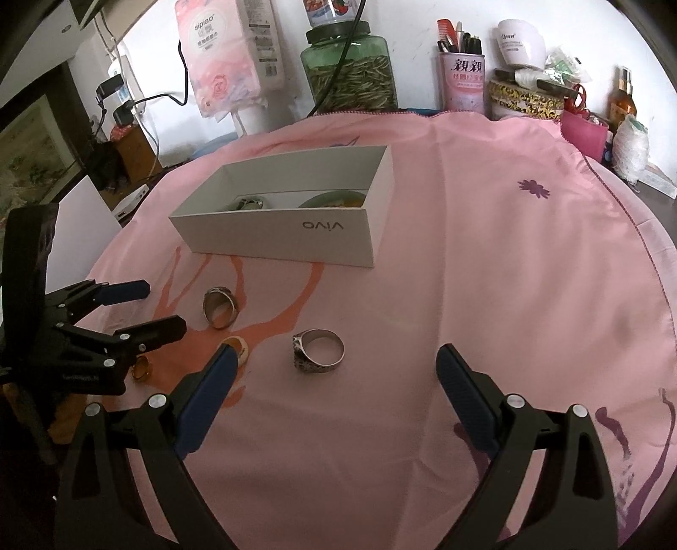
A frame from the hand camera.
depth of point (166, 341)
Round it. approx. 14 cm
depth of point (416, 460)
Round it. approx. 9 cm
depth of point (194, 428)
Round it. approx. 6 cm
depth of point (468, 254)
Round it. approx. 16 cm
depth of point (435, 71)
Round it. approx. 27 cm
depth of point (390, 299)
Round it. approx. 15 cm
